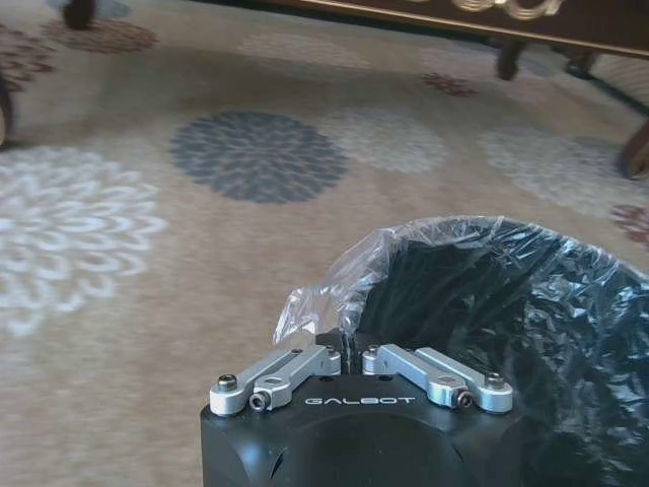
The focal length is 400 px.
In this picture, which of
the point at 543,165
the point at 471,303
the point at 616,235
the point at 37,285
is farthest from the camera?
the point at 543,165

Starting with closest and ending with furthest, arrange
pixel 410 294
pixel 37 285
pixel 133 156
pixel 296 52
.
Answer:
pixel 410 294
pixel 37 285
pixel 133 156
pixel 296 52

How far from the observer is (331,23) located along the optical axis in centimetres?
171.3

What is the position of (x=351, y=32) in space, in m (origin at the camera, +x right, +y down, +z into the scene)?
(0.103, -0.904, 1.669)

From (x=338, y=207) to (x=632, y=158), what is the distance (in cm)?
87.4

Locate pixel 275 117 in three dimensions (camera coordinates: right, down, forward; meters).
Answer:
(-0.128, -0.326, 0.991)

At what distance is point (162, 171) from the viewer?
29.54 inches

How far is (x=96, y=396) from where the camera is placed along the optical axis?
0.438 m

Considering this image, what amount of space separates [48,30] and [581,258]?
56.03 inches

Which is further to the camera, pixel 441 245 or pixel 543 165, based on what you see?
pixel 543 165

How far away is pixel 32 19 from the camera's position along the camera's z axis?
1.148 meters

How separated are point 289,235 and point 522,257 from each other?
0.479 m

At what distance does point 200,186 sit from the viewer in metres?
0.741

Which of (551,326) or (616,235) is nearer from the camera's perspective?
(551,326)

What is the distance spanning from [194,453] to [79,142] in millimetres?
647

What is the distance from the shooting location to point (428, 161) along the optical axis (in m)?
0.967

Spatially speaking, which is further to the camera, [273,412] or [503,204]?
[503,204]

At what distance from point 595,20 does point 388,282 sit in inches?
33.75

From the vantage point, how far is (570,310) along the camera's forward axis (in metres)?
0.243

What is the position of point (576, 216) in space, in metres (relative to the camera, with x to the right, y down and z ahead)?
(0.571, -0.073, 0.910)

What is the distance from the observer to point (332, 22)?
1730mm

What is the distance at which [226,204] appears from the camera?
28.17 inches

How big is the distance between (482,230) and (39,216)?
656 millimetres
